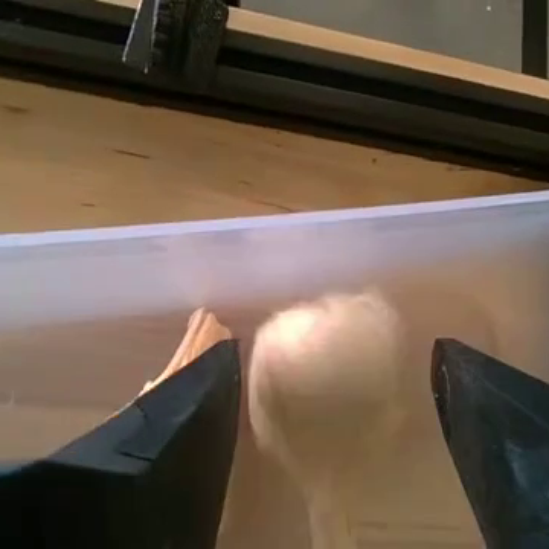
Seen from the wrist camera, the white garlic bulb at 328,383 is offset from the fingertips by 0.002 m to the left.
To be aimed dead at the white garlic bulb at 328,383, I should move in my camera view down.
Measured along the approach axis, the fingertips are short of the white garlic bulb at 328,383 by 0.027 m.
